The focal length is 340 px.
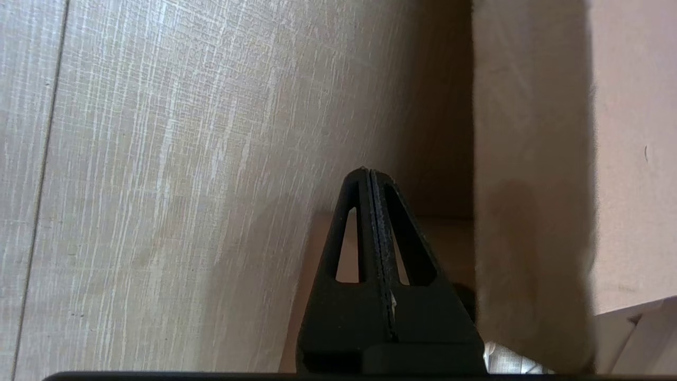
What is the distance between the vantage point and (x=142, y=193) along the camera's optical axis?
202 millimetres

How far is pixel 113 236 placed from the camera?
0.200 m

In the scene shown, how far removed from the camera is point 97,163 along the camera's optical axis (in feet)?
0.619

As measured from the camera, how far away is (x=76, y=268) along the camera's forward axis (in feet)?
0.636

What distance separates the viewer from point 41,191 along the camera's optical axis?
178 millimetres

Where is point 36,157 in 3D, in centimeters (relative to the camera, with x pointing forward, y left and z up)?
(17.4, 15.5, 2.0)

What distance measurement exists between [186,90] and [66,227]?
0.101m

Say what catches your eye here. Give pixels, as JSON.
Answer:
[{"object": "cardboard wall", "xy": [528, 158]}]

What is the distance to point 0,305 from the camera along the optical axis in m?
0.180

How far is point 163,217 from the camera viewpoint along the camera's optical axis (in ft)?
0.684

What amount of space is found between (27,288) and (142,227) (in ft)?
0.206

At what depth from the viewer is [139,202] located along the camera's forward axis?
0.663ft

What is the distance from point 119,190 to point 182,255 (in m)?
0.054

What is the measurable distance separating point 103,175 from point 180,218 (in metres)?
0.048

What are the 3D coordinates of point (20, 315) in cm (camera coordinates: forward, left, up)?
(18.5, 17.4, -6.5)
